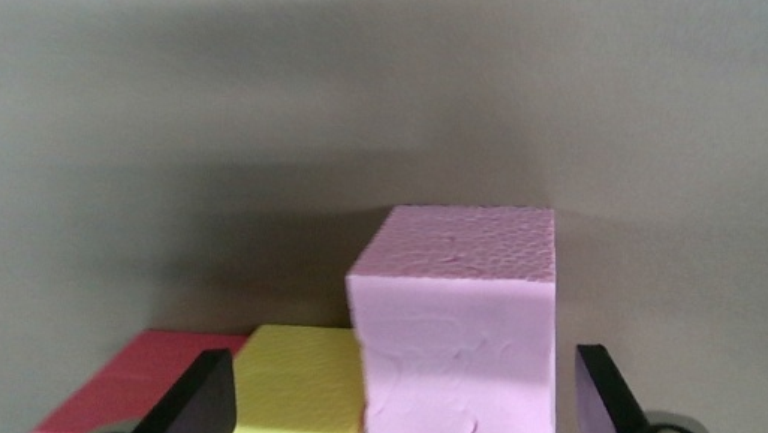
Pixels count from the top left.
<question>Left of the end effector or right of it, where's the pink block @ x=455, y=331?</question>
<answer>right</answer>
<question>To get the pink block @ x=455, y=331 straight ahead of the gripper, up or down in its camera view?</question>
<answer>up</answer>
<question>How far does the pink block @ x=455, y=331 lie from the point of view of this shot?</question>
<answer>15.6 cm</answer>
